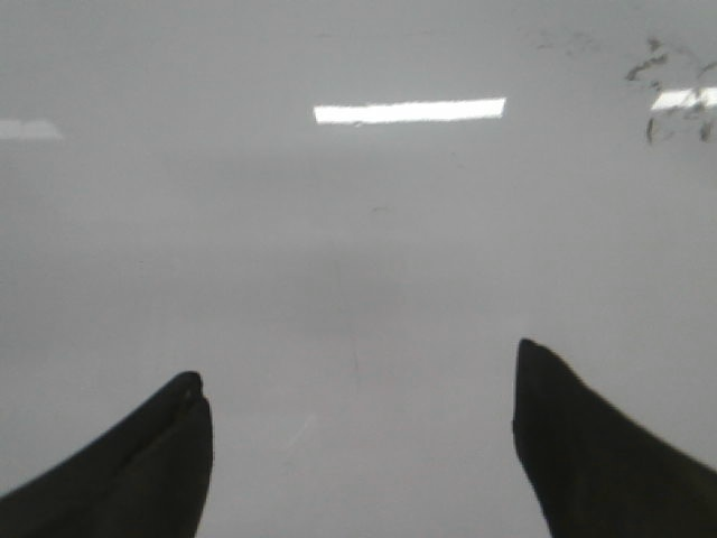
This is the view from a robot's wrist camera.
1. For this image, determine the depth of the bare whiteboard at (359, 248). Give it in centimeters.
33 centimeters.
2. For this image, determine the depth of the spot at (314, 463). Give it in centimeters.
38 centimeters.
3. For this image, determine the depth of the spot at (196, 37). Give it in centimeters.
31 centimeters.
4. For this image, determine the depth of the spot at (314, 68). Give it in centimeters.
31 centimeters.
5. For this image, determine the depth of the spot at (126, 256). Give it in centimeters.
34 centimeters.
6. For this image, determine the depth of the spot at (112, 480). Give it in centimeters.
8 centimeters.
